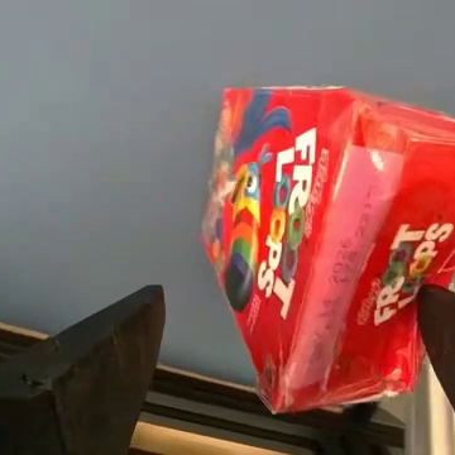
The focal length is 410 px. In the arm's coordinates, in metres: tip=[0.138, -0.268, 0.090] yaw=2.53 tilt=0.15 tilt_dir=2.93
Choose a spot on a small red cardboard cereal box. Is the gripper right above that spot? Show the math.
Small red cardboard cereal box: pixel (345, 240)
Where the gripper would land: (293, 302)
Error right in the image ≈ 0.007 m
Error up in the image ≈ 0.023 m
Image right, in the arm's axes = (cos(yaw), sin(yaw)) = (cos(2.53), sin(2.53)) = (-0.819, 0.574)
Image up, in the arm's axes = (-sin(yaw), cos(yaw)) = (-0.574, -0.819)
Move = error right × image right + error up × image up = 0.007 × (-0.819, 0.574) + 0.023 × (-0.574, -0.819) = (-0.019, -0.015) m
Goal = tip + move = (0.138, -0.268) + (-0.019, -0.015) = (0.119, -0.283) m
Distance to move = √((-0.019)² + (-0.015)²) = 0.024 m
Lined up (within 0.02 m)? 0.024 ≥ 0.02, so no
